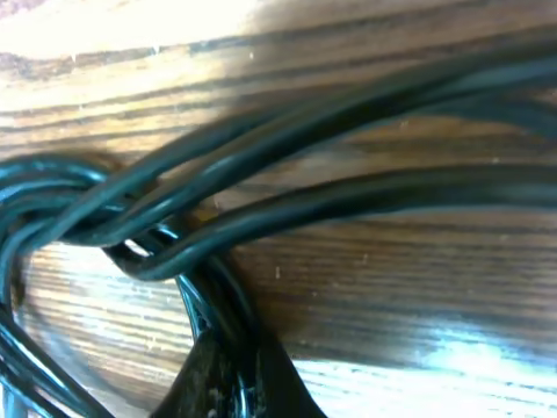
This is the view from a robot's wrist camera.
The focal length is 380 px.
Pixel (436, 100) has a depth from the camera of 2.5 in.
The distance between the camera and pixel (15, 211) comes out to 3.9 in.
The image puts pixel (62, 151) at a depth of 3.8 in.
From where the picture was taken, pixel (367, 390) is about 3.7 in away.
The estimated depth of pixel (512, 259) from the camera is 2.8 in.
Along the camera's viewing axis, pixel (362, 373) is 3.6 in out.
